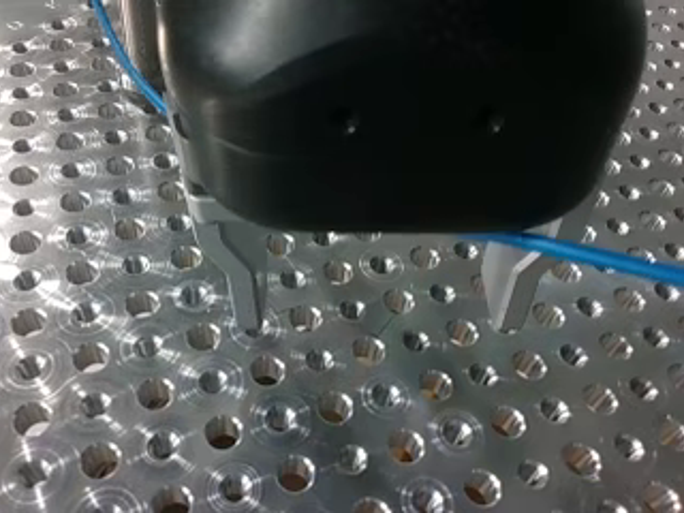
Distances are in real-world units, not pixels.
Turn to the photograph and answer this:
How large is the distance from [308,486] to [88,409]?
0.186ft

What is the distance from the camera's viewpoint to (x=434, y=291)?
7.73 inches

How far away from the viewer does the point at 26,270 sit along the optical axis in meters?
0.180

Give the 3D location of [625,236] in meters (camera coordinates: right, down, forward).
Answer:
(0.094, -0.007, 0.219)

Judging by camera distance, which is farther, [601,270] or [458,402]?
[601,270]

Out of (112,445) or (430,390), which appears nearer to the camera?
(112,445)

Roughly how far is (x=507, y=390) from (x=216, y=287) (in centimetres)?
8.5

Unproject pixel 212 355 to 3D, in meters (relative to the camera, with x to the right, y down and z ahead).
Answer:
(-0.034, 0.026, 0.170)

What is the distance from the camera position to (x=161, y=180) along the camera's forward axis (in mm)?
210

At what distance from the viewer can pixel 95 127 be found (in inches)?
8.74

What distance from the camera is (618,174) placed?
0.240 meters

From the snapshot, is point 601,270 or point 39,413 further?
point 601,270

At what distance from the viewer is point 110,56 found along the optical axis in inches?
9.78

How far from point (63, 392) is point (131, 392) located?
16 mm

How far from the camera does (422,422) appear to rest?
16.5 cm

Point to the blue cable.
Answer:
(635, 263)

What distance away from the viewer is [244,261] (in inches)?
6.01

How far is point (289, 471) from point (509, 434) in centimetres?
5.8
